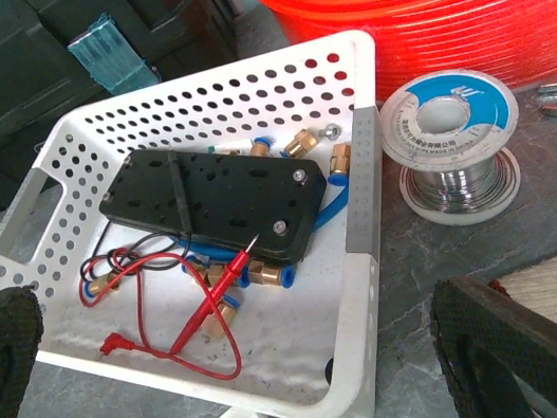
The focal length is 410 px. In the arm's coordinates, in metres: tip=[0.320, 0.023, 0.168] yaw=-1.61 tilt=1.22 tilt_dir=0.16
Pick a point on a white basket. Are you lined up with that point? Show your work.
White basket: pixel (288, 330)
Where the gripper would land if lowered vertically: (332, 378)
Offset right in the picture ≈ -0.045 m
Offset up in the picture ≈ 0.046 m
Picture right, in the arm's axes = (cos(yaw), sin(yaw)) = (cos(-1.61), sin(-1.61)) = (-0.039, -0.999)
Picture up, in the arm's axes = (-sin(yaw), cos(yaw)) = (0.999, -0.039)
Move = offset right × picture right + offset up × picture up = -0.045 × (-0.039, -0.999) + 0.046 × (0.999, -0.039) = (0.048, 0.043) m
Target = tip + move = (0.320, 0.023) + (0.048, 0.043) = (0.368, 0.066) m
Length of the move = √(0.048² + 0.043²) = 0.064 m
Lined up (within 0.02 m)? 0.064 ≥ 0.02, so no
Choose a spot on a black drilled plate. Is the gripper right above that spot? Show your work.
Black drilled plate: pixel (240, 195)
Where the gripper would land if lowered vertically: (332, 378)
Offset right in the picture ≈ -0.060 m
Offset up in the picture ≈ 0.135 m
Picture right, in the arm's axes = (cos(yaw), sin(yaw)) = (cos(-1.61), sin(-1.61)) = (-0.039, -0.999)
Picture up, in the arm's axes = (-sin(yaw), cos(yaw)) = (0.999, -0.039)
Move = offset right × picture right + offset up × picture up = -0.060 × (-0.039, -0.999) + 0.135 × (0.999, -0.039) = (0.137, 0.055) m
Target = tip + move = (0.320, 0.023) + (0.137, 0.055) = (0.457, 0.078) m
Length of the move = √(0.137² + 0.055²) = 0.148 m
Lined up (within 0.02 m)? 0.148 ≥ 0.02, so no
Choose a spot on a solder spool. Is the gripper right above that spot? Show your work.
Solder spool: pixel (449, 122)
Where the gripper would land if lowered vertically: (332, 378)
Offset right in the picture ≈ 0.075 m
Offset up in the picture ≈ 0.114 m
Picture right, in the arm's axes = (cos(yaw), sin(yaw)) = (cos(-1.61), sin(-1.61)) = (-0.039, -0.999)
Picture up, in the arm's axes = (-sin(yaw), cos(yaw)) = (0.999, -0.039)
Move = offset right × picture right + offset up × picture up = 0.075 × (-0.039, -0.999) + 0.114 × (0.999, -0.039) = (0.111, -0.079) m
Target = tip + move = (0.320, 0.023) + (0.111, -0.079) = (0.431, -0.056) m
Length of the move = √(0.111² + (-0.079)²) = 0.136 m
Lined up (within 0.02 m)? 0.136 ≥ 0.02, so no
